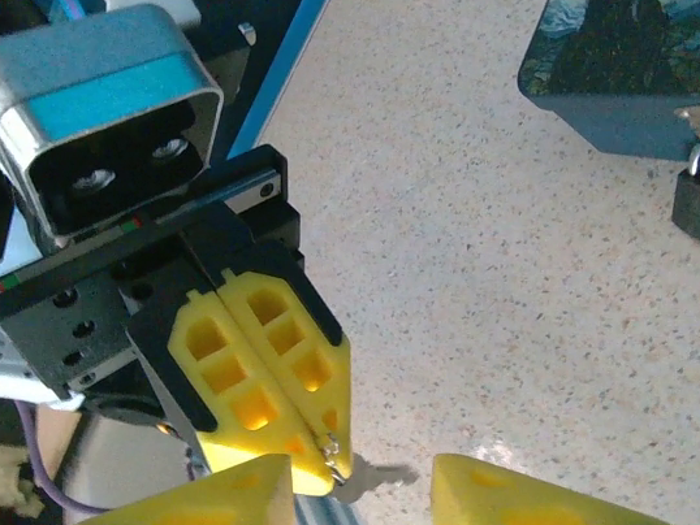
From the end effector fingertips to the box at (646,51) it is 19.7 centimeters.
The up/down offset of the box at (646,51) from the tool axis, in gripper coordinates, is 6.9 centimeters up.
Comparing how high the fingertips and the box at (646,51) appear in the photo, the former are lower.
